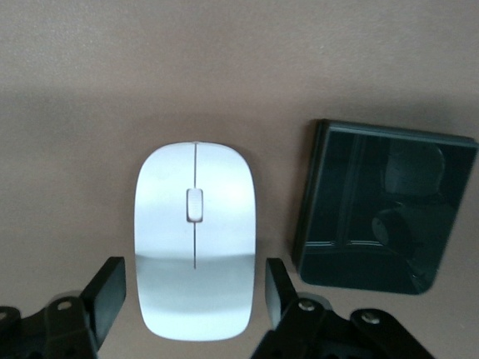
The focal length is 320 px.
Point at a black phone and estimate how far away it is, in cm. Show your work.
Location: (383, 210)
Edges: (304, 196), (453, 222)
Size in the image = sqrt((453 - 304)^2 + (222 - 196)^2) = 151 px
Physical size: about 7.3 cm
Depth = focal length * physical size / size in the image = 320 * 7.3 / 151 = 15.5 cm
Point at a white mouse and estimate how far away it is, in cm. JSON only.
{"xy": [194, 246], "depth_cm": 14.5}
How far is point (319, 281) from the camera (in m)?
0.16
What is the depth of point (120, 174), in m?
0.16
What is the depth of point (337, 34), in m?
0.15
